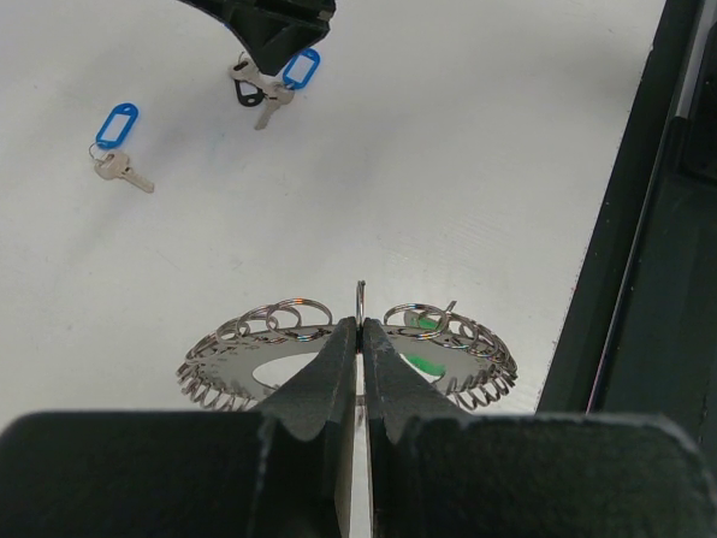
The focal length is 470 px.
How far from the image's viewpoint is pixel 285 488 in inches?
1.84

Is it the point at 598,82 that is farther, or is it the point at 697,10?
the point at 697,10

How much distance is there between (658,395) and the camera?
30.7 centimetres

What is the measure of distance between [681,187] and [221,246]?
367 millimetres

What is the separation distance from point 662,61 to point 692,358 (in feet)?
0.95

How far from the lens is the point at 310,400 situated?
0.08 metres

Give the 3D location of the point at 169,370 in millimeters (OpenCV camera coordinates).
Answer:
(-123, 66, 307)

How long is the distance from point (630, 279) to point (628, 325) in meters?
0.04

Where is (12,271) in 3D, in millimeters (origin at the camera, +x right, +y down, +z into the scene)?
(-244, 2, 333)

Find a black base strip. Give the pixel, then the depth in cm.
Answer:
(651, 244), 35.6 cm

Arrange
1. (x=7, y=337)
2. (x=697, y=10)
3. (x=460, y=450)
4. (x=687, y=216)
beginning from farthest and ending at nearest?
(x=697, y=10)
(x=687, y=216)
(x=7, y=337)
(x=460, y=450)

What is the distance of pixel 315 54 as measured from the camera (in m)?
0.42

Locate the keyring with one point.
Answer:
(458,364)

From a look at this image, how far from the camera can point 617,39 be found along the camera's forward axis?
44.6 cm

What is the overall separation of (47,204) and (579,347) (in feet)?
1.32

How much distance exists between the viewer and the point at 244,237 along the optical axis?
34.8 centimetres

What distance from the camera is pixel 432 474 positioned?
3.5 cm

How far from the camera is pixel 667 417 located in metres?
0.30
